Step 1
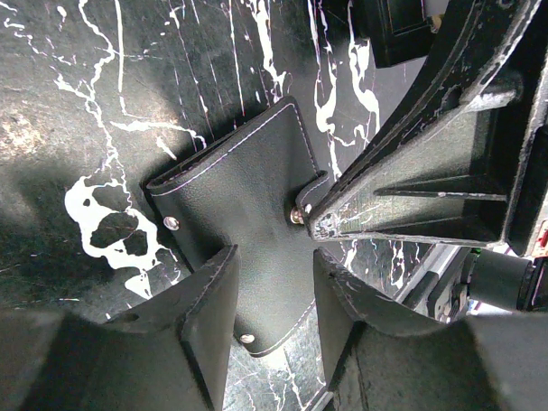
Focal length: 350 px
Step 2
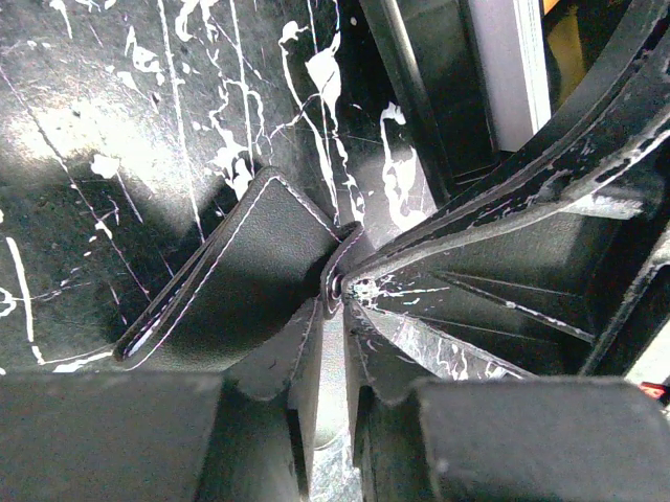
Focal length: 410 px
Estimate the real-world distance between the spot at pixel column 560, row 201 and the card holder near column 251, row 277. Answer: 0.089 meters
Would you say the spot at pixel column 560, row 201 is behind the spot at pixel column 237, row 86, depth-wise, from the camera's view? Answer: no
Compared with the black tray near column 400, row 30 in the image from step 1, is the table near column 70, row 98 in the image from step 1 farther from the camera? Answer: no
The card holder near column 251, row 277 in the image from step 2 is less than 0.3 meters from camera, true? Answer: yes
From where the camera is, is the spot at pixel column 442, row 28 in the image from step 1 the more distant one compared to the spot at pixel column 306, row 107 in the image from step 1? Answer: no
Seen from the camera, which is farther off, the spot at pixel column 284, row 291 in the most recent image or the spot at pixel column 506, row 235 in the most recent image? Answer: the spot at pixel column 284, row 291 in the most recent image
